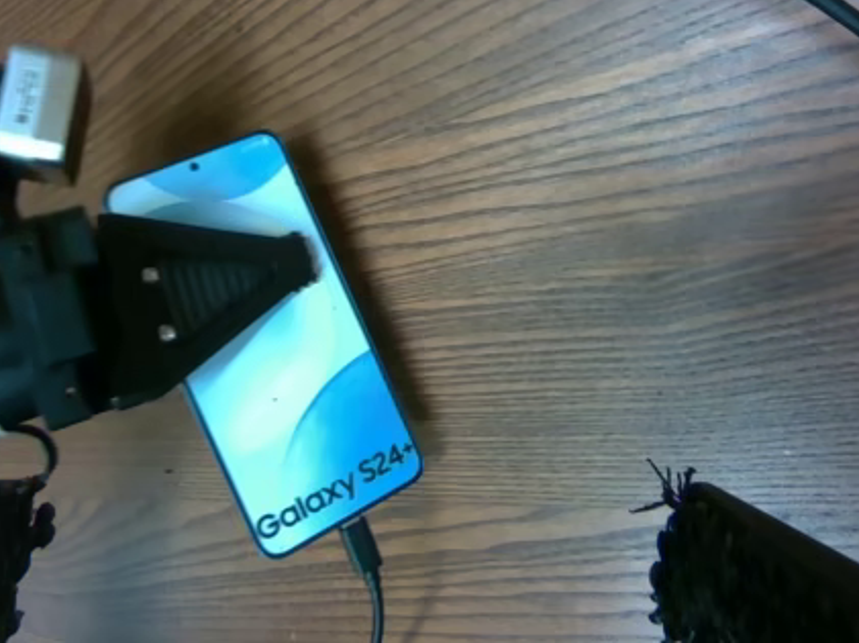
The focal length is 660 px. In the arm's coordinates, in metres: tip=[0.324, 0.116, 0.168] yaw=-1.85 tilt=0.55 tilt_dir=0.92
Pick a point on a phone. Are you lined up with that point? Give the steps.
Phone: pixel (292, 397)
Where the gripper would land: (595, 269)
Error right in the picture ~ -0.100 m
Error up in the picture ~ -0.053 m
Picture right, in the arm's axes = (cos(yaw), sin(yaw)) = (cos(-1.85), sin(-1.85)) = (-0.276, -0.961)
Picture up, in the arm's axes = (-sin(yaw), cos(yaw)) = (0.961, -0.276)
Move = error right * picture right + error up * picture up = -0.100 * (-0.276, -0.961) + (-0.053) * (0.961, -0.276) = (-0.023, 0.111) m
New position = tip + move = (0.324, 0.116) + (-0.023, 0.111) = (0.301, 0.227) m
Distance to move = sqrt((-0.023)**2 + 0.111**2) = 0.113 m
Lined up (within 0.02 m)? 0.113 >= 0.02, so no
